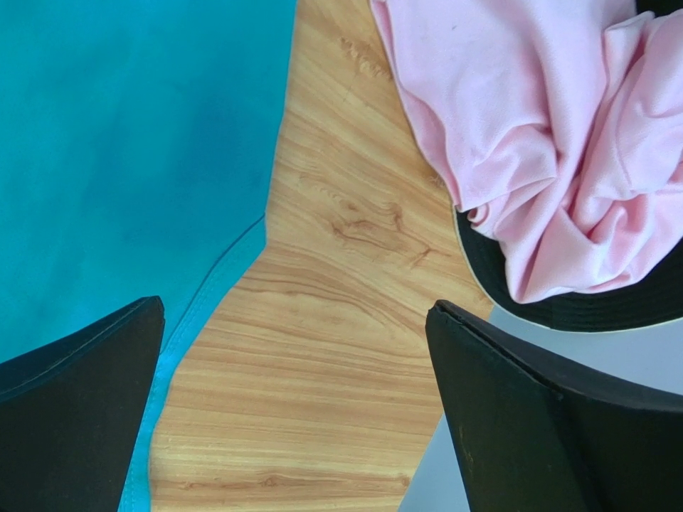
Question: Depth check: is the surface at column 431, row 269 in front of the surface at column 153, row 240 from the camera's point of view? (yes/no)
Answer: No

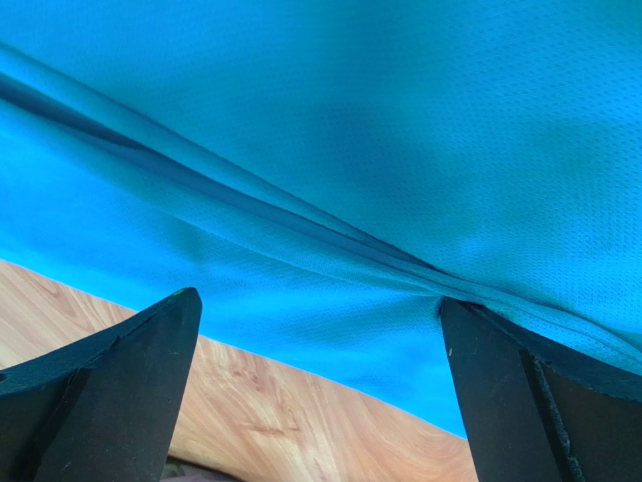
Question: Depth check: is the surface at column 275, row 434 in front of the surface at column 624, row 353 from the camera's point of view? (yes/no)
Answer: No

